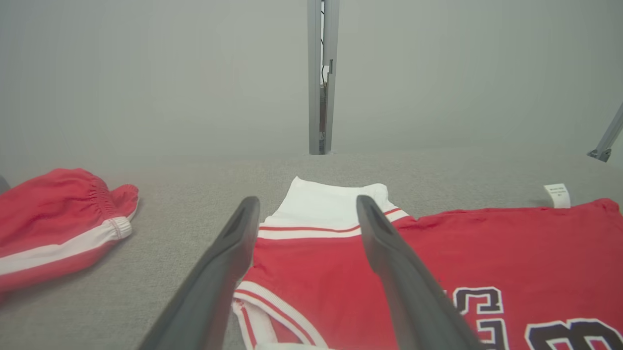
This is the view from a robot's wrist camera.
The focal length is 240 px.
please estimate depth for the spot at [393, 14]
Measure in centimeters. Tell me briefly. Looks like 58.7 centimetres.
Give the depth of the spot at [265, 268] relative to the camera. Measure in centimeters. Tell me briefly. Looks like 20.1 centimetres.
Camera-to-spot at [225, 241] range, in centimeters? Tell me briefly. Depth: 7.8 centimetres.
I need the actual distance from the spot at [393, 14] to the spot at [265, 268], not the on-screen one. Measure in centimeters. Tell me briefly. Best guess: 64.7 centimetres.
